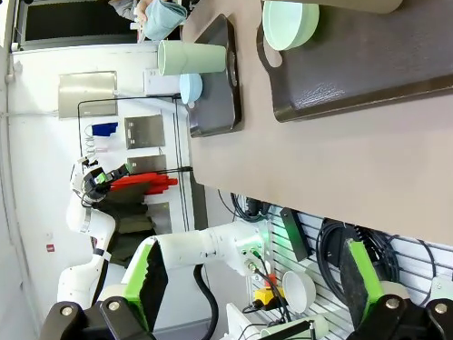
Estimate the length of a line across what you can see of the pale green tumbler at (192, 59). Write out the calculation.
Actual size ≈ 7.2 cm
Opposite edges: (192, 43), (192, 73)
Size in the image = 73 − 43 = 30 px
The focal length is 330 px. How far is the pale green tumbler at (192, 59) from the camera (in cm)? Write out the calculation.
Distance = focal length × actual size ÷ size in the image = 330 × 7.2 ÷ 30 = 79.2 cm
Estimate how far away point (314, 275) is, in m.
0.793
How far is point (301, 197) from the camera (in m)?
0.563
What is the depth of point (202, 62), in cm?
75.7
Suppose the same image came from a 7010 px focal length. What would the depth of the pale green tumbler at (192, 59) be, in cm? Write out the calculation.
Distance = focal length × actual size ÷ size in the image = 7010 × 7.2 ÷ 30 = 1682.4 cm
